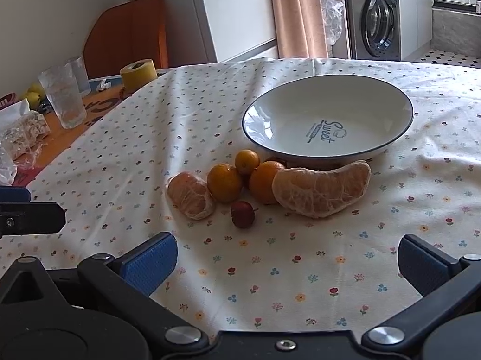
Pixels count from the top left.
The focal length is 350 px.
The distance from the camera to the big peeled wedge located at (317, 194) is 31 cm.
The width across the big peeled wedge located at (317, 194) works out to 4 cm.
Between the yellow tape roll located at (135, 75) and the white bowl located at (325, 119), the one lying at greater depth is the yellow tape roll.
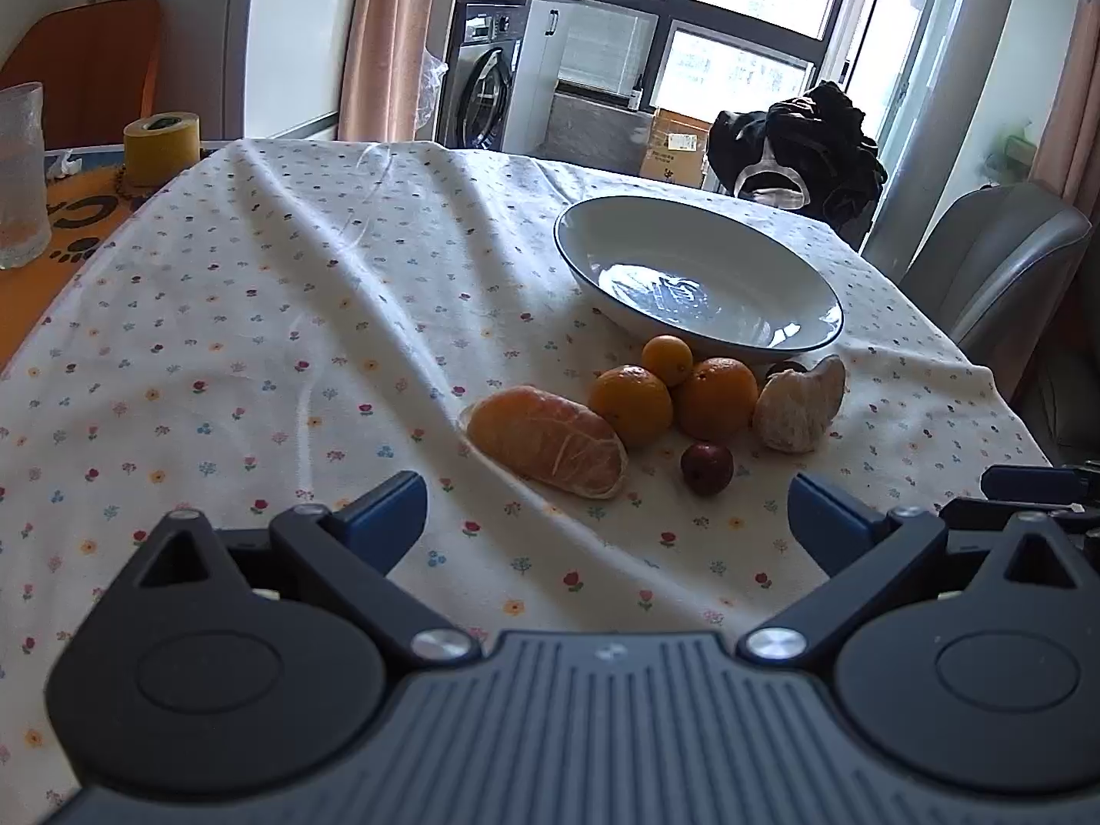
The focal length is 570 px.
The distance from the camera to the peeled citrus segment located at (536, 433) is 25 cm.
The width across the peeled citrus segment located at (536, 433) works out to 4 cm.
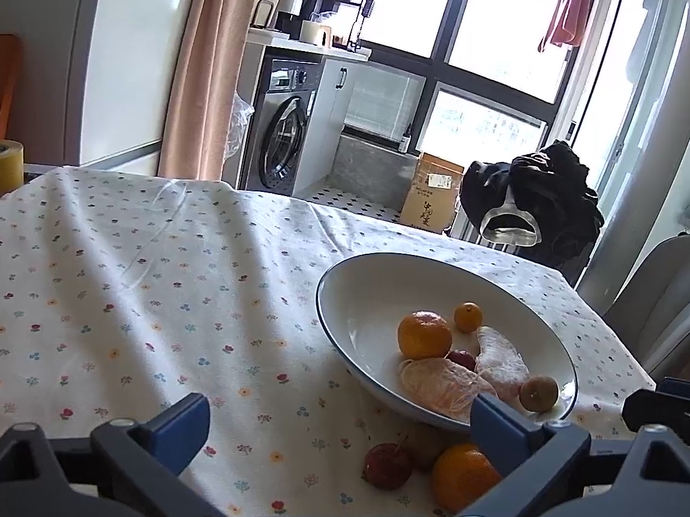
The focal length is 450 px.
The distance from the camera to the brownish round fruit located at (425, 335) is 30 cm.
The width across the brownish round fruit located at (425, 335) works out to 4 cm.
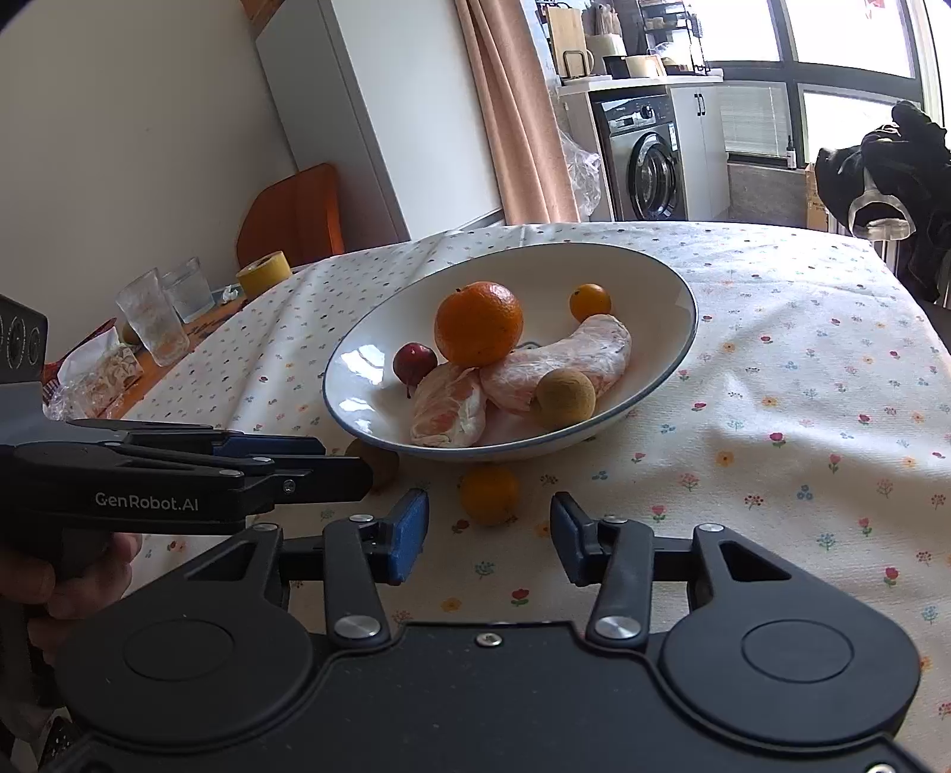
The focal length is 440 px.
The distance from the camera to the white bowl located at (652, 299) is 23 cm.
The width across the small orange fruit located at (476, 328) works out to 4 cm.
